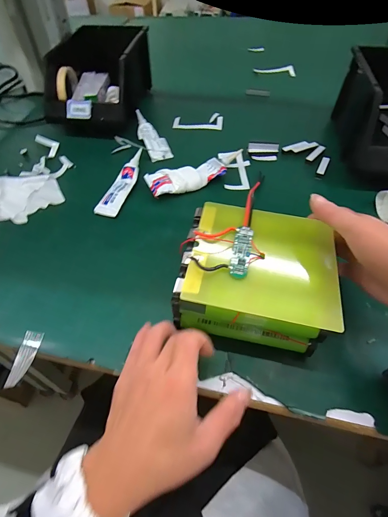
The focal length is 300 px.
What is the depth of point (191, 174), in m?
0.476
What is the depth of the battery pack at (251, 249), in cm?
31.9
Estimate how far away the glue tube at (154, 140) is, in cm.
57.8
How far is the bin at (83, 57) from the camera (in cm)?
62.5
